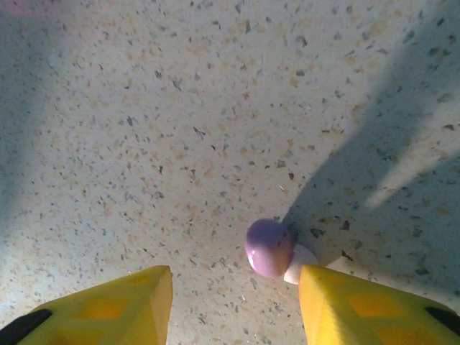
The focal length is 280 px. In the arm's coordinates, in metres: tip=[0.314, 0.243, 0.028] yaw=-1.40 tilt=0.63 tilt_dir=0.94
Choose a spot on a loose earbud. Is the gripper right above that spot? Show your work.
Loose earbud: at (268, 246)
Spot straight below the gripper: (255, 264)
Offset right in the picture ≈ 0.010 m
Offset up in the picture ≈ 0.010 m
Picture right, in the arm's axes = (cos(yaw), sin(yaw)) = (cos(-1.40), sin(-1.40)) = (0.170, -0.985)
Picture up, in the arm's axes = (-sin(yaw), cos(yaw)) = (0.985, 0.170)
Move = offset right × picture right + offset up × picture up = 0.010 × (0.170, -0.985) + 0.010 × (0.985, 0.170) = (0.012, -0.008) m
New position = tip + move = (0.314, 0.243) + (0.012, -0.008) = (0.326, 0.235) m
Length of the move = √(0.012² + (-0.008)²) = 0.014 m
Lined up (within 0.02 m)? 0.014 < 0.02, so yes
